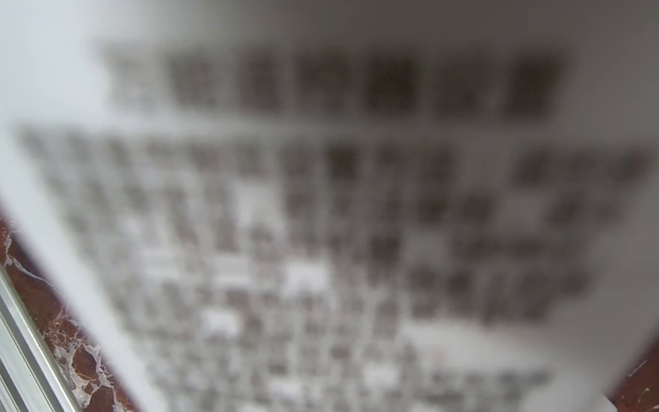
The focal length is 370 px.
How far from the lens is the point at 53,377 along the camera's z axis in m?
0.289

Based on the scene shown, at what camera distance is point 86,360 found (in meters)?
0.283

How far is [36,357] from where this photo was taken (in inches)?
11.61

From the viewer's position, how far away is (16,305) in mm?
304

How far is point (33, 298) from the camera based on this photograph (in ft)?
0.988

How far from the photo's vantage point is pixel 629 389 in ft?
0.618
